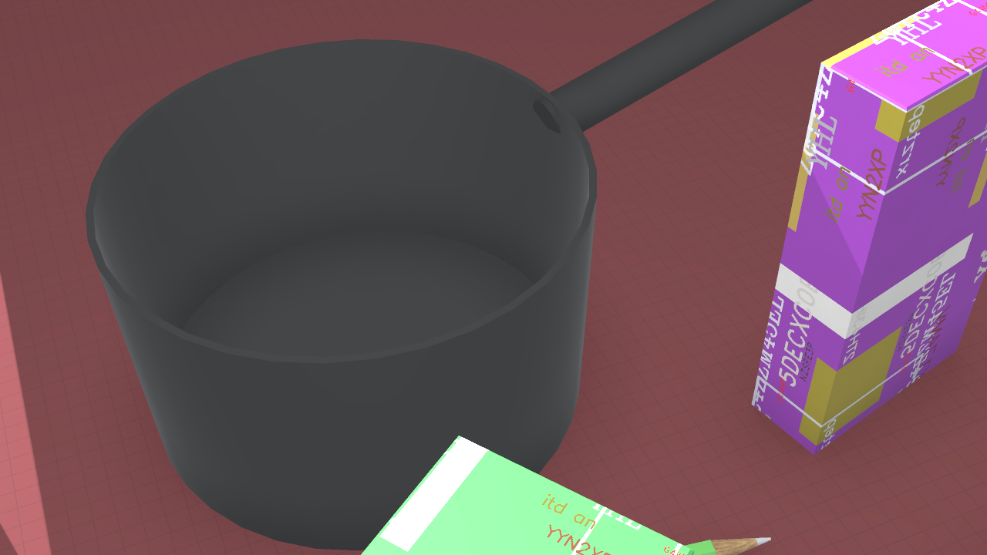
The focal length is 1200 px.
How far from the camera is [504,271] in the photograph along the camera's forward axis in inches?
23.45

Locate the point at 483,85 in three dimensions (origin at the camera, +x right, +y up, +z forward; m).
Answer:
(-0.004, 0.086, 0.540)

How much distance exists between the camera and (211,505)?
1.629ft

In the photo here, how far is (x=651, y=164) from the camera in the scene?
0.66 metres

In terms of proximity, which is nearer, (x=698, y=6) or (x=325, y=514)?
(x=325, y=514)

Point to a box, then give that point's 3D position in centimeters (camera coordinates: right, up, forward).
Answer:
(881, 224), at (13.8, 1.9, 42.7)

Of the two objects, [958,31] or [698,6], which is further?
[698,6]

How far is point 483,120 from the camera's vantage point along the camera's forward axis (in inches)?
21.79

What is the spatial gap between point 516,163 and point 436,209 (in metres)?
0.07

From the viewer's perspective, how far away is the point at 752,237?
2.024 feet

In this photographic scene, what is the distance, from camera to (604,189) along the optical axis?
0.65 metres

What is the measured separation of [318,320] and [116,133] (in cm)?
20.6

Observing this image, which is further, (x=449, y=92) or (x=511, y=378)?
(x=449, y=92)

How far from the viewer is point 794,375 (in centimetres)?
50.0

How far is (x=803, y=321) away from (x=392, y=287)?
205 millimetres

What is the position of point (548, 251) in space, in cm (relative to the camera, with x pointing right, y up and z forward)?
(2.6, 1.2, 56.2)

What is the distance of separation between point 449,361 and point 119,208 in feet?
0.56

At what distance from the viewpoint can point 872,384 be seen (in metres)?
0.51
